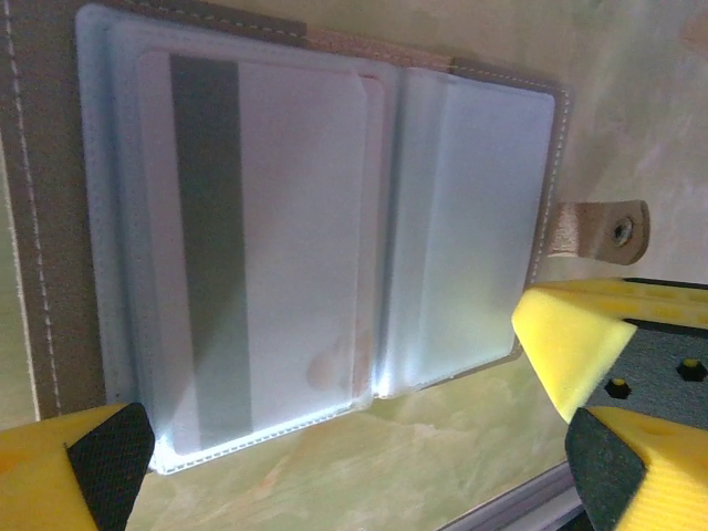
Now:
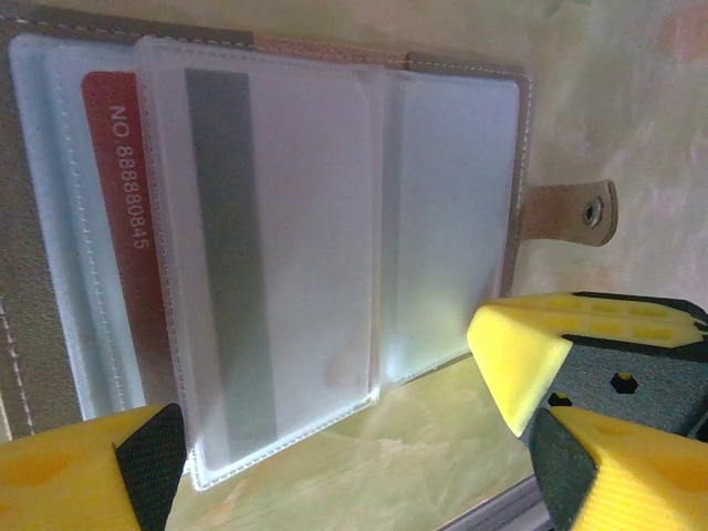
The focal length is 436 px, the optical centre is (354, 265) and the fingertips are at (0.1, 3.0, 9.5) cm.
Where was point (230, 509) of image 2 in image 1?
[271, 484]
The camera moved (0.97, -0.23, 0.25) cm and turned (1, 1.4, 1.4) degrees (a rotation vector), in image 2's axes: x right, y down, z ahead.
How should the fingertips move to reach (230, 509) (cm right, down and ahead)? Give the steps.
Same point in image 1: (271, 484)
Lens distortion: small
With the camera's turn undone = (271, 484) rotated by (-1, -1.4, -1.4) degrees = (265, 497)
Parallax in x = 265 - 230 = 35 px
Pixels from centre = 265 - 354 = -89 px
Depth = (focal length * move right - pixels from centre * move ahead) / parallax = (436 * 0.97 - (-89) * 0.25) / 35 = (422.92 - (-22.25)) / 35 = 445.17 / 35 = 12.7 cm
Right of the camera = (x - centre x) * depth / focal length = (230 - 354) * 12.7 / 436 = -3.6 cm
Down from the camera = (y - centre y) * depth / focal length = (509 - 265) * 12.7 / 436 = 7.1 cm
From the fingertips = (right, down, depth) - fingertips = (-3.6, 7.1, 12.7) - (0.1, 3.0, 9.5) = (-3.7, 4.1, 3.2) cm
If I closed now, would that point be between the fingertips? no
